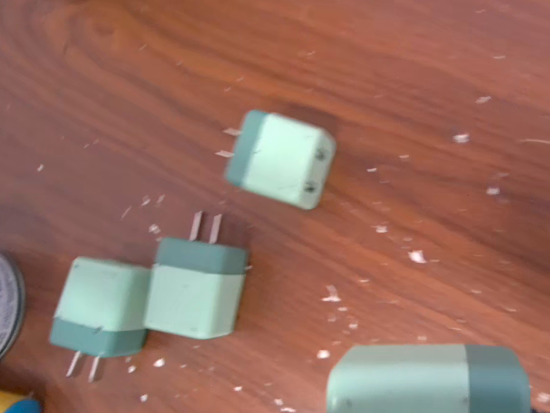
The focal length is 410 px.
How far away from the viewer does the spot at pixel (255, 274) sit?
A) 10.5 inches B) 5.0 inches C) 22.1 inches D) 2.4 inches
A
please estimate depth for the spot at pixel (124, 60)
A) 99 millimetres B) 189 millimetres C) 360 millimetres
C
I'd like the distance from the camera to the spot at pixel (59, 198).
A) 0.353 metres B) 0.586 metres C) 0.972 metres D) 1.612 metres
A
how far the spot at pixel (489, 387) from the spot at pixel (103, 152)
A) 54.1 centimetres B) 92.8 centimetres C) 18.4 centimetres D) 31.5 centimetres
D
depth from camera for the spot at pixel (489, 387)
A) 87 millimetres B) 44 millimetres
A
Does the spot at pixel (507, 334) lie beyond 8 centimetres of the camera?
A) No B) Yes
B
